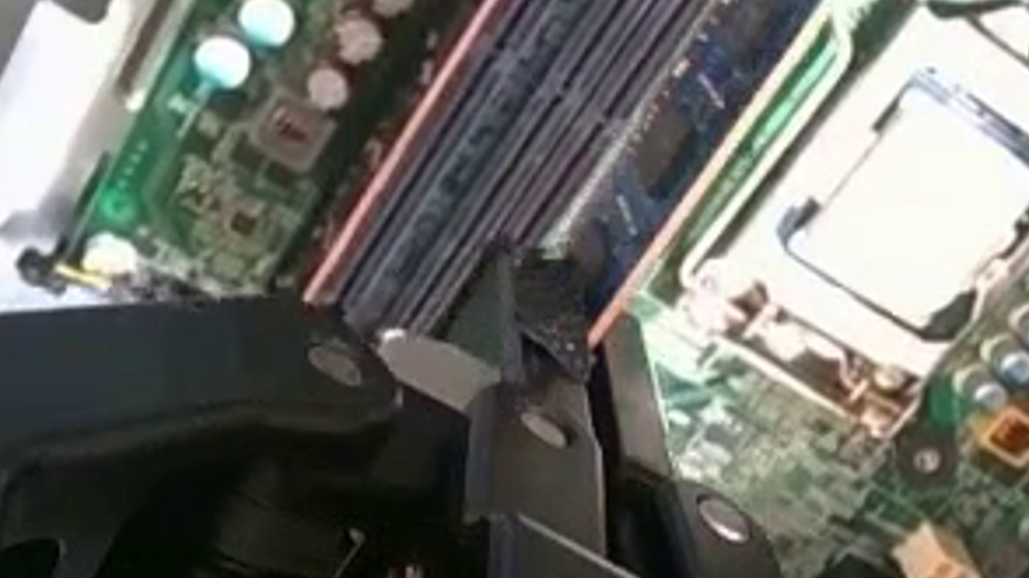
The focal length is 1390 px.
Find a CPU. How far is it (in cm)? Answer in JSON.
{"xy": [922, 201], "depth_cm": 23.0}
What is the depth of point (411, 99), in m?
0.21
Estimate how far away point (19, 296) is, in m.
0.25
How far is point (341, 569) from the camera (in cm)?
11.5
